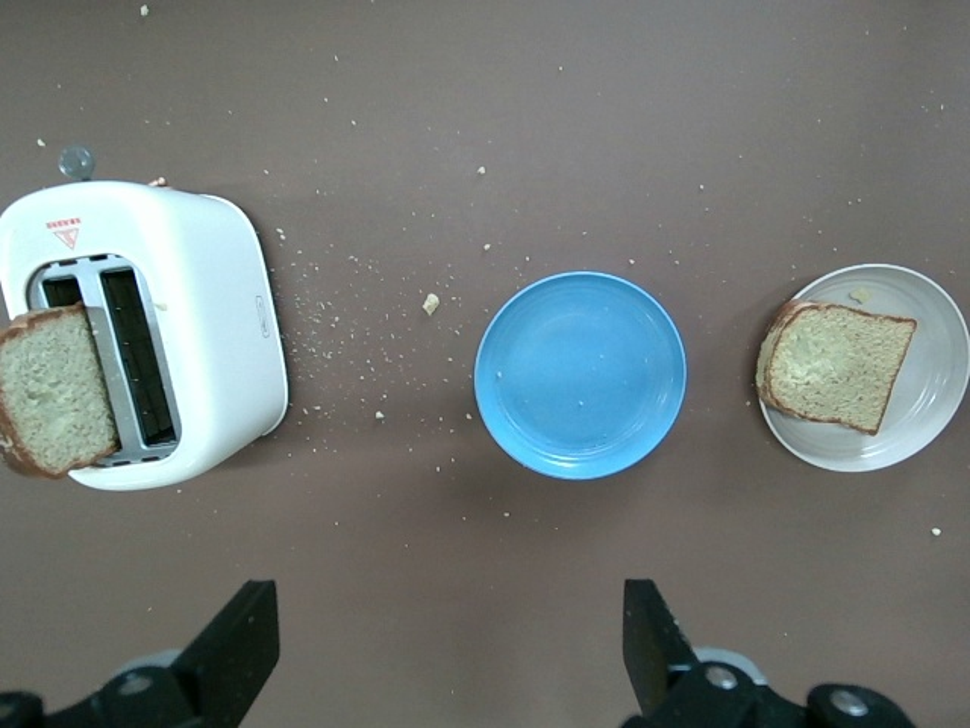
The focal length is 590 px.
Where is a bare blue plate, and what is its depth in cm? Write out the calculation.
Position in the image: (581, 375)
Edge pixels: (486, 328), (674, 422)
Size in the image = √((674 − 486)² + (422 − 328)²) = 210 px
Real size ≈ 19.8 cm
Distance = focal length × real size / size in the image = 590 × 19.8 / 210 = 55.6 cm
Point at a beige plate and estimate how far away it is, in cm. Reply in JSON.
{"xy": [937, 398], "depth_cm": 55.3}
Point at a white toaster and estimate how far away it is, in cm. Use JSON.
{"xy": [215, 337], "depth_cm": 43.6}
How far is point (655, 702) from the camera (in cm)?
11.4
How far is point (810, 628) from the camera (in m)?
0.613
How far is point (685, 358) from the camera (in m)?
0.566
